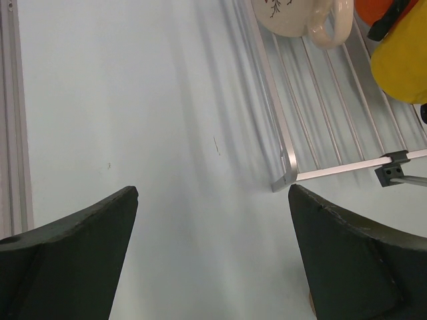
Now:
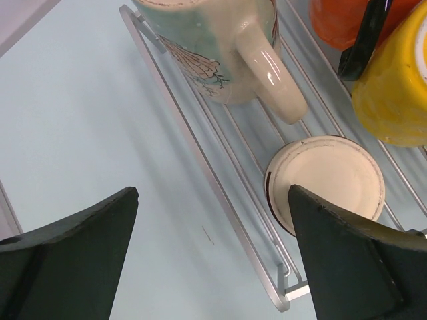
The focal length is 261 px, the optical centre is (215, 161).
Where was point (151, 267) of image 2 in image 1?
[151, 160]
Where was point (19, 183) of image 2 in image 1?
[43, 54]
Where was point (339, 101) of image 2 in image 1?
[352, 75]
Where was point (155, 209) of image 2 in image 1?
[175, 111]
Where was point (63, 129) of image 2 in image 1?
[111, 24]
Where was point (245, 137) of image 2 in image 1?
[273, 77]
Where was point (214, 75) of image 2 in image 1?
out of view
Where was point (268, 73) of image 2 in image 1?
out of view
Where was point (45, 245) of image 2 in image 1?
on the gripper
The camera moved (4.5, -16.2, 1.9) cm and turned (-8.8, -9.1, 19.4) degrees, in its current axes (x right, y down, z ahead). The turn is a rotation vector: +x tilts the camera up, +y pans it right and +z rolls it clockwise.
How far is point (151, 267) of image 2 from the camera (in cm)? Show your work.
Match in image 1: (151, 160)
Lens distortion: small
With the camera's turn undone = (151, 160) rotated by (8.8, 9.1, -19.4) degrees = (189, 135)
Disparity in y = 135 - 267 = -132 px
Pixels from centre = 135 - 161 = -26 px
Depth = (focal length · move down - pixels from centre · move ahead) / disparity = (261 · (-16.2) - (-26) · 1.9) / (-132) = (-4228.2 - (-49.4)) / (-132) = -4178.8 / (-132) = 31.7 cm
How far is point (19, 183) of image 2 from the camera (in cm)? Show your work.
Match in image 1: (43, 54)
Lens distortion: small
With the camera's turn undone = (43, 54) rotated by (8.8, 9.1, -19.4) degrees = (59, 74)
Disparity in y = 74 - 183 = -109 px
Pixels from centre = 74 - 161 = -87 px
Depth = (focal length · move down - pixels from centre · move ahead) / disparity = (261 · (-16.2) - (-87) · 1.9) / (-109) = (-4228.2 - (-165.3)) / (-109) = -4062.9 / (-109) = 37.3 cm
